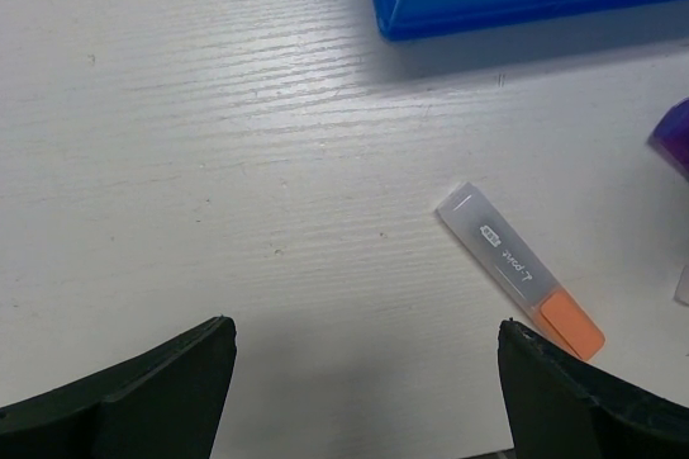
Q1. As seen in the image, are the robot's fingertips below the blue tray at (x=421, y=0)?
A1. Yes.

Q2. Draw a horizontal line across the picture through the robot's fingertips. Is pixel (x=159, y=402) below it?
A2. Yes.

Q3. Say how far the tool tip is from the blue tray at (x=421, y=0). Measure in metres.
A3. 0.132m.

